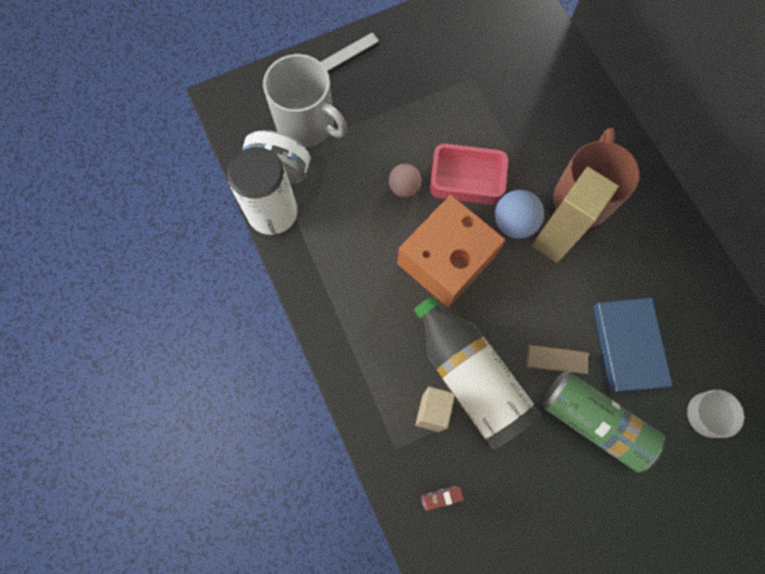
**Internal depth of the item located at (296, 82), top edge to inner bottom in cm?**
8.6

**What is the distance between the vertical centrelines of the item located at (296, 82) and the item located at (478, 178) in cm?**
24.1

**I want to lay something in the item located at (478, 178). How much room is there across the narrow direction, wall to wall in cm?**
5.8

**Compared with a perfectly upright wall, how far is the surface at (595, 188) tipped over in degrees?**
90

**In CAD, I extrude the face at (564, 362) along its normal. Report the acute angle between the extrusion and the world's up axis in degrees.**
0

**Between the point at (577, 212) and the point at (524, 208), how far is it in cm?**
9.7

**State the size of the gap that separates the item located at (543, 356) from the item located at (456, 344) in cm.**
3.5

